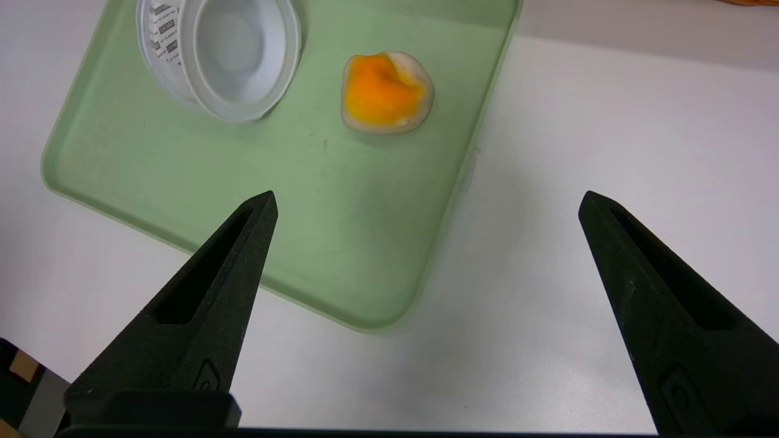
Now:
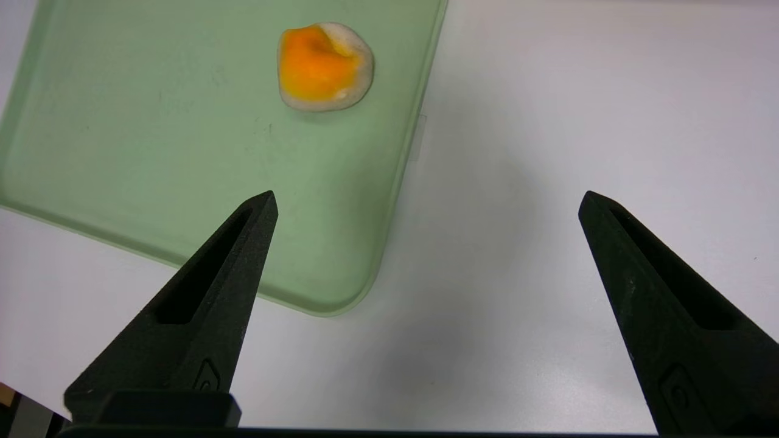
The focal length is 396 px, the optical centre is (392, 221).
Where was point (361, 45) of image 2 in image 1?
[424, 76]
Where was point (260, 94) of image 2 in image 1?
[318, 111]
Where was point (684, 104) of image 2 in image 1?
[733, 163]
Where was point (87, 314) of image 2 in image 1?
[128, 304]
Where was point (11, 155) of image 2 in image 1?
[68, 143]
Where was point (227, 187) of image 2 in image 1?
[278, 196]
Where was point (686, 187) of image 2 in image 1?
[730, 243]
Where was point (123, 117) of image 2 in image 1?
[181, 118]
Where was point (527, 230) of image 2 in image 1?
[570, 268]
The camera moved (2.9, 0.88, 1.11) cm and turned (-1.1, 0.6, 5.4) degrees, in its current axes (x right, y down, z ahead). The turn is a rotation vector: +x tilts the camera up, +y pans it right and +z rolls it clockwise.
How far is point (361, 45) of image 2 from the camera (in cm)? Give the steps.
Same point in image 1: (424, 76)
Lens distortion: small
With the camera's turn undone = (424, 76) rotated by (1.1, -0.6, -5.4) degrees = (406, 65)
Parallax in x = 406 - 361 = 45 px
Pixels from centre = 406 - 392 = 14 px
Depth = (focal length * move right - pixels from centre * move ahead) / parallax = (396 * 2.9 - 14 * 1.11) / 45 = (1148.4 - 15.54) / 45 = 1132.86 / 45 = 25.2 cm
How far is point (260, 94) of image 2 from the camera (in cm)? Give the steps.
Same point in image 1: (318, 111)
Lens distortion: small
With the camera's turn undone = (318, 111) rotated by (1.1, -0.6, -5.4) degrees = (303, 110)
Parallax in x = 303 - 260 = 43 px
Pixels from centre = 303 - 392 = -89 px
Depth = (focal length * move right - pixels from centre * move ahead) / parallax = (396 * 2.9 - (-89) * 1.11) / 43 = (1148.4 - (-98.79)) / 43 = 1247.19 / 43 = 29.0 cm
